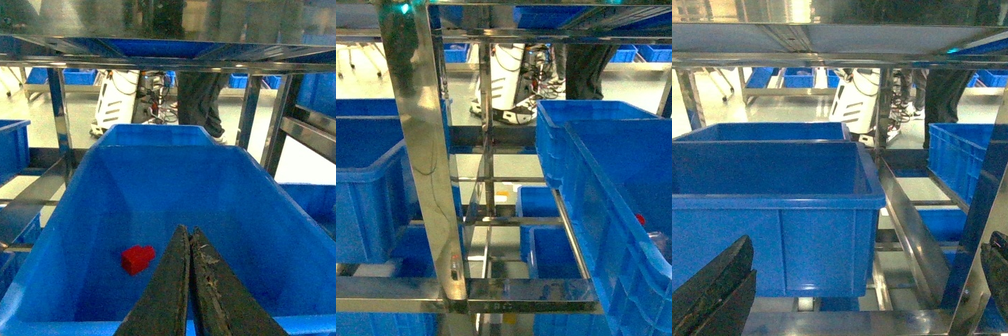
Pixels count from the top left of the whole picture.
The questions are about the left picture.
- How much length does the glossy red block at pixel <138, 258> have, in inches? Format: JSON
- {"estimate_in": 2.6}
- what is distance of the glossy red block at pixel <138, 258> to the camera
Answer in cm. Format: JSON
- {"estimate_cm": 48.0}
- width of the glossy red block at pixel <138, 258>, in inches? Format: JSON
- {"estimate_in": 1.7}
